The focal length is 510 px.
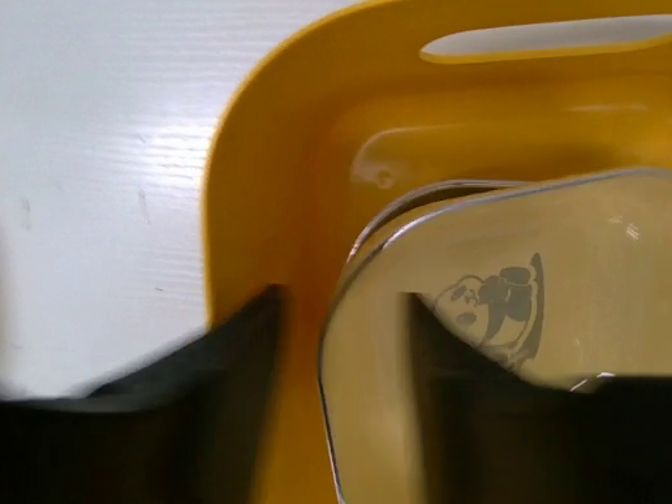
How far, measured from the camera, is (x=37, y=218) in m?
0.272

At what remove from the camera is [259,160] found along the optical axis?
0.557 ft

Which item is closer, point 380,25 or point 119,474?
point 119,474

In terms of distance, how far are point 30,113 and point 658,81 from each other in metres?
0.290

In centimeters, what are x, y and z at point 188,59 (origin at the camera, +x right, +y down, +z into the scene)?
(-7.0, -9.1, 24.3)

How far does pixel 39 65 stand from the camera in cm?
25.3

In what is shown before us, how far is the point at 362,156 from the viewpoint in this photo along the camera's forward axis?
237 millimetres

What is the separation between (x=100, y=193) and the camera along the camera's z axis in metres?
0.264

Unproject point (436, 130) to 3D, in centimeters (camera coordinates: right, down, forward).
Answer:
(4.7, -5.6, 23.4)

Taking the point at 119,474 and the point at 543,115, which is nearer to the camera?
the point at 119,474

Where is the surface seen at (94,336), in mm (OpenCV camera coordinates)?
(-131, 46, 284)

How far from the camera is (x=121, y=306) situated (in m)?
0.278

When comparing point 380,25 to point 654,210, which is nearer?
point 380,25

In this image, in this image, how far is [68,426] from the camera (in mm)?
46

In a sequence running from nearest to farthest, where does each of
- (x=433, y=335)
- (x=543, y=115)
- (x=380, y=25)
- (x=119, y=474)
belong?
(x=119, y=474), (x=433, y=335), (x=380, y=25), (x=543, y=115)

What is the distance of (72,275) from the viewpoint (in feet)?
0.910

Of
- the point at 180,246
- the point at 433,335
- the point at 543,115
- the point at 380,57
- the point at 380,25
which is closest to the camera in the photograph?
the point at 433,335

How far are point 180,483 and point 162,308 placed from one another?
8.59 inches

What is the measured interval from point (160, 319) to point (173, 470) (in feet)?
0.732

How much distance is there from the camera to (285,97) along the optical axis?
15.9cm

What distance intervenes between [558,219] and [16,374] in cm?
29.6

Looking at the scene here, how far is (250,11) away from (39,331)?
0.672 ft

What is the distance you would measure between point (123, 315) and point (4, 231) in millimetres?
76
